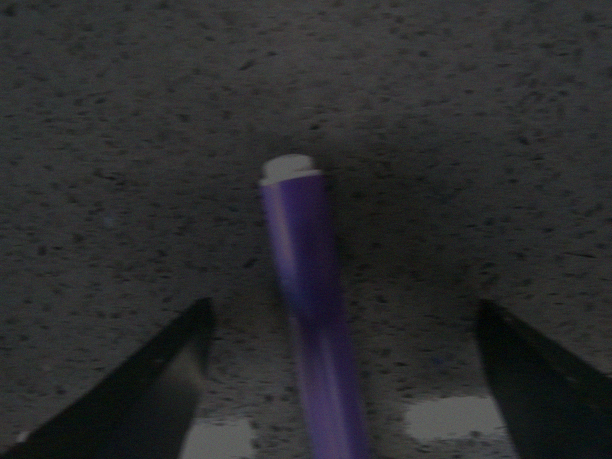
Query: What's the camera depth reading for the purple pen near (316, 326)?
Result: 9.3 centimetres.
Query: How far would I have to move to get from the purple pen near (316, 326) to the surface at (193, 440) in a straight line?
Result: 5.3 centimetres.
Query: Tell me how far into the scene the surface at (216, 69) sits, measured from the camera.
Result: 10.0 centimetres.
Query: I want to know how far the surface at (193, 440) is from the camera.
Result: 10.9 centimetres.
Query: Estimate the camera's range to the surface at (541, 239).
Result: 10.1 centimetres.
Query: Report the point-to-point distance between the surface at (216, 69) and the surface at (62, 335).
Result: 8.6 centimetres.
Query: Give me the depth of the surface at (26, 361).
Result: 10.9 centimetres.
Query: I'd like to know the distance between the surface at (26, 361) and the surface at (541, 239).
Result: 14.8 centimetres.
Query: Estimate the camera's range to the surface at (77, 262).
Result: 10.6 centimetres.
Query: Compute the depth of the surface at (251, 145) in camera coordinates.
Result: 10.1 centimetres.
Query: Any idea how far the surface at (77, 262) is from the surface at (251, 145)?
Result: 5.9 centimetres.
